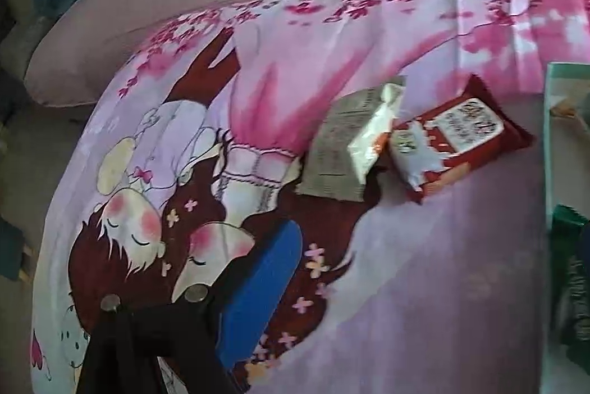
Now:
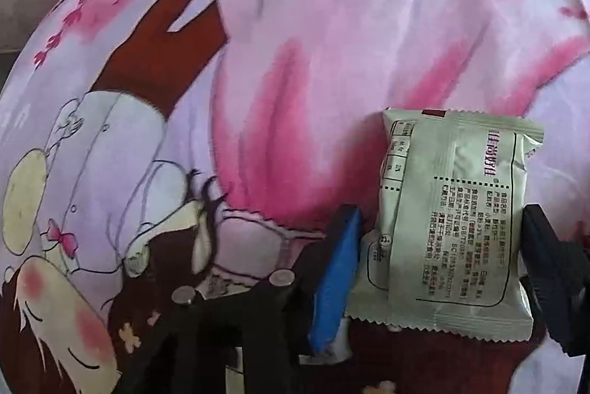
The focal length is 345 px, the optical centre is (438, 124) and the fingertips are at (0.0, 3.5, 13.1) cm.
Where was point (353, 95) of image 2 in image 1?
[299, 85]
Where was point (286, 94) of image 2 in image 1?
[266, 88]
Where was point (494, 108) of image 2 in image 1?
[373, 81]
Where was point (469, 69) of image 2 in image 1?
[363, 64]
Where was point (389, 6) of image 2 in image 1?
[326, 37]
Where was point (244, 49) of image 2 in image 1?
[248, 70]
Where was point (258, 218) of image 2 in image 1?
[247, 146]
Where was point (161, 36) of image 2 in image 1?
[205, 70]
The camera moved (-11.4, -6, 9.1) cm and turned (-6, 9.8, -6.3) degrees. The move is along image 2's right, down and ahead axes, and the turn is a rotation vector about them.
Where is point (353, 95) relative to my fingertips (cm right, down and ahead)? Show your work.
Same point in image 1: (299, 85)
Lens distortion: too large to triangulate
Depth by eye ≈ 14.6 cm
Right of the camera = (x - centre x) × depth / focal length = (353 - 438) × 14.6 / 345 = -3.6 cm
Down from the camera = (y - centre y) × depth / focal length = (95 - 124) × 14.6 / 345 = -1.2 cm
From the fingertips = (right, down, depth) - fingertips = (-3.6, -1.2, 14.6) - (0.0, 3.5, 13.1) = (-3.6, -4.7, 1.5) cm
Would closing now pinch that exact spot? no
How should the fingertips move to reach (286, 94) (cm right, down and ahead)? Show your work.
Same point in image 1: (266, 88)
Lens distortion: too large to triangulate
Depth by eye ≈ 14.0 cm
Right of the camera ≈ -6.6 cm
Down from the camera ≈ -1.3 cm
From the fingertips = (right, down, depth) - fingertips = (-6.6, -1.3, 14.0) - (0.0, 3.5, 13.1) = (-6.6, -4.8, 0.9) cm
Would closing now pinch that exact spot? no
